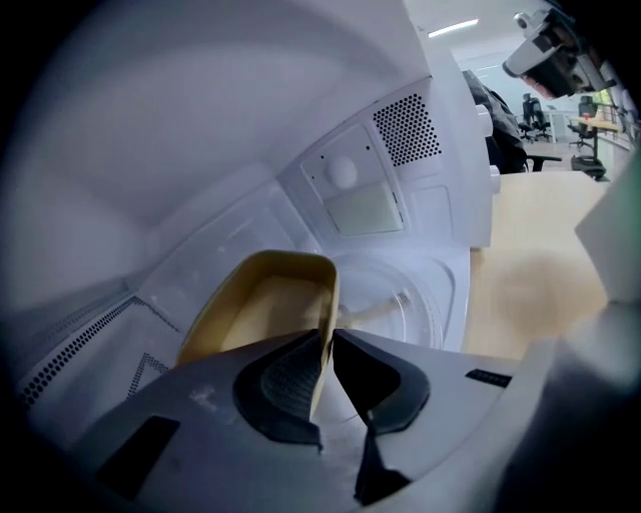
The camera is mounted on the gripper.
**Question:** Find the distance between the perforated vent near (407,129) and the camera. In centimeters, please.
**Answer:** around 10.1 centimeters

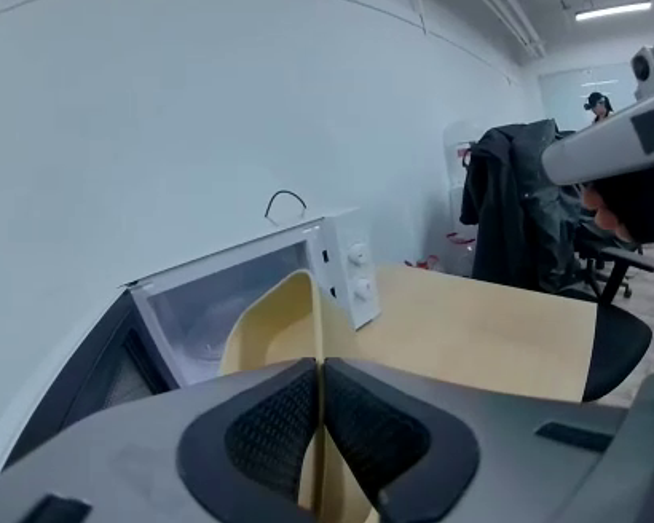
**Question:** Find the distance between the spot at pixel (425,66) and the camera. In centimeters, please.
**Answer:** around 137.3 centimeters

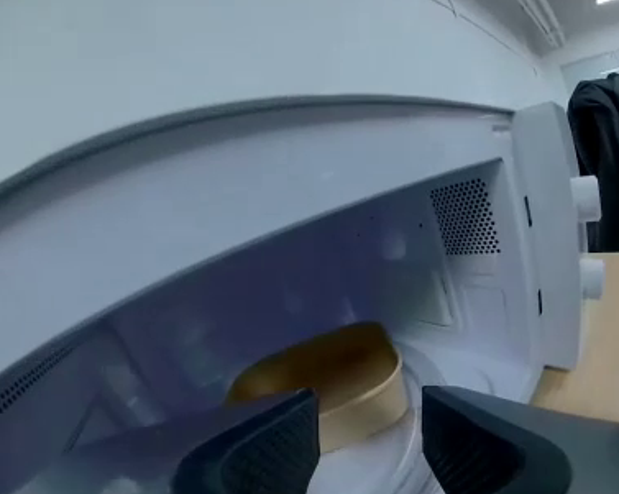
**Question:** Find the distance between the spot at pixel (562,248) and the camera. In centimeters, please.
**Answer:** around 12.1 centimeters

